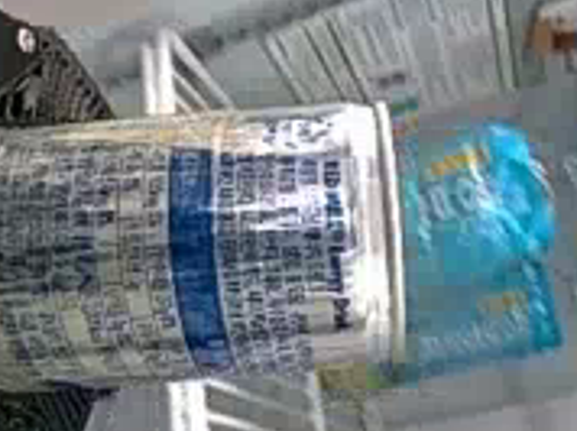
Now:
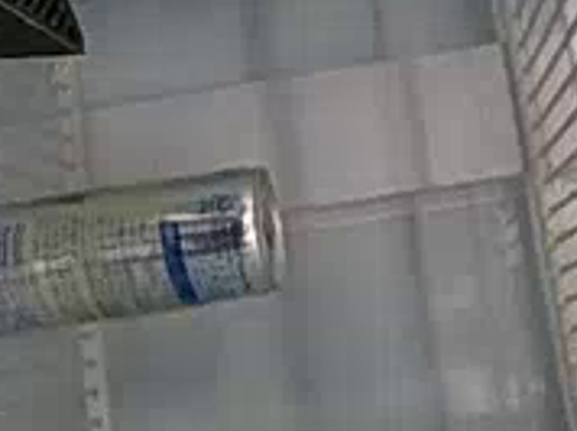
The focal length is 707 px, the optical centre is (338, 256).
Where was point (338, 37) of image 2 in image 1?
[573, 361]
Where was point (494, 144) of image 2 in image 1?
out of view
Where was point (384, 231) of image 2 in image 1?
out of view
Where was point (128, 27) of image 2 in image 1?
hidden
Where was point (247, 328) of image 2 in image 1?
out of view
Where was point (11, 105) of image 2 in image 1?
out of view
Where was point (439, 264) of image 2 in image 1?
out of view
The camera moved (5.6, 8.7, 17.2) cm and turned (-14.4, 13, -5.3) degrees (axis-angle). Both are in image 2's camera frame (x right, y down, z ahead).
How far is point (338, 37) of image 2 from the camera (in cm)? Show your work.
In image 1: (573, 361)
Lens distortion: small
Corrected for the turn = (573, 361) rotated by (14.4, -13, 5.3) degrees = (401, 194)
Parallax in y = 194 - 37 = 157 px
Pixels from centre = 194 - 256 = -62 px
Depth = (focal length * move down - pixels from centre * move ahead) / parallax = (707 * 8.7 - (-62) * 17.2) / 157 = (6150.9 - (-1066.4)) / 157 = 7217.3 / 157 = 46.0 cm
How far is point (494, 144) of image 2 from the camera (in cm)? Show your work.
In image 1: out of view, so can't triangulate
Depth by eye: about 42.0 cm
